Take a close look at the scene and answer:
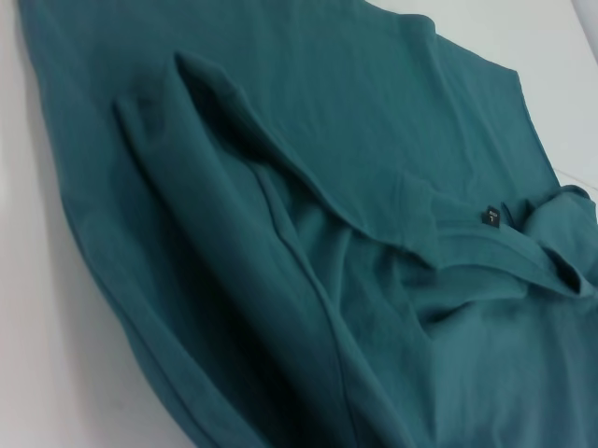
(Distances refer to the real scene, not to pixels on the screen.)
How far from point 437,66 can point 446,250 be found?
0.621ft

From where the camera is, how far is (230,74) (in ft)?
1.085

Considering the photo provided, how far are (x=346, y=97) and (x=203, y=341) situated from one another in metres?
0.224

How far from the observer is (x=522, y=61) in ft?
2.271

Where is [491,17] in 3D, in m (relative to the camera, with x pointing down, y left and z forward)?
(-0.250, -0.235, 0.681)

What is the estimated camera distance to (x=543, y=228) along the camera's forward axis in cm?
51.5

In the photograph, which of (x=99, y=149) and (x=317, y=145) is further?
(x=317, y=145)

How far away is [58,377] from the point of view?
0.208m

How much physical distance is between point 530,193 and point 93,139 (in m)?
0.423

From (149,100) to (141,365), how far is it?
0.131 m

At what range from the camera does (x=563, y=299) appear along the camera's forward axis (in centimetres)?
48.0

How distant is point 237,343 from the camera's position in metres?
0.264

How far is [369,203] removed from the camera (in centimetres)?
37.0

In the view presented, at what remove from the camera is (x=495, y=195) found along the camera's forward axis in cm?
49.3

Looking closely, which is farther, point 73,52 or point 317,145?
point 317,145

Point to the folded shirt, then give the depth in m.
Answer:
(308,234), 0.319 m

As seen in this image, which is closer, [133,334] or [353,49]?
[133,334]

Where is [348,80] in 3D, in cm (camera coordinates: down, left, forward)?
(-10.8, -4.1, 41.7)

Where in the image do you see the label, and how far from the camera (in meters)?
[492,217], 0.467 meters
